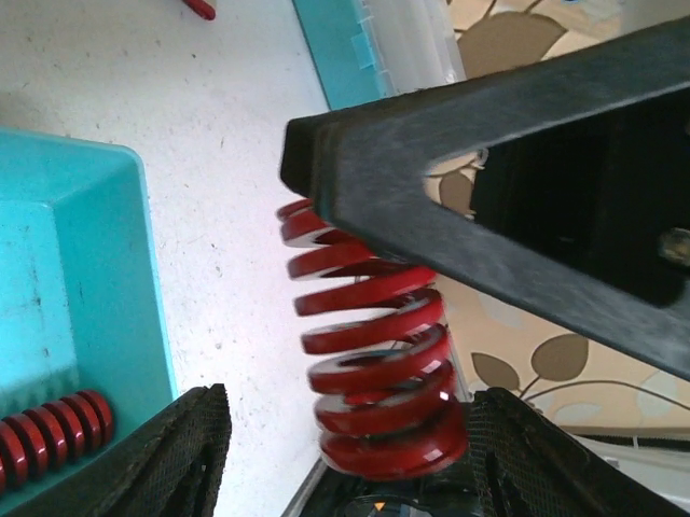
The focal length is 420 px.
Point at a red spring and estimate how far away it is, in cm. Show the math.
Pixel: (54, 433)
Endpoints: (38, 406), (61, 466)
Size in the image = √((61 - 38)² + (466 - 406)²) = 64 px
Physical size ≈ 2.9 cm
Depth = focal length × physical size / size in the image = 420 × 2.9 / 64 = 19.0 cm
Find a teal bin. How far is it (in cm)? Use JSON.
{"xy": [82, 325], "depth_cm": 21.2}
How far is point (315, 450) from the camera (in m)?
0.367
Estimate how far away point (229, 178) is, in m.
0.334
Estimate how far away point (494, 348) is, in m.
0.694
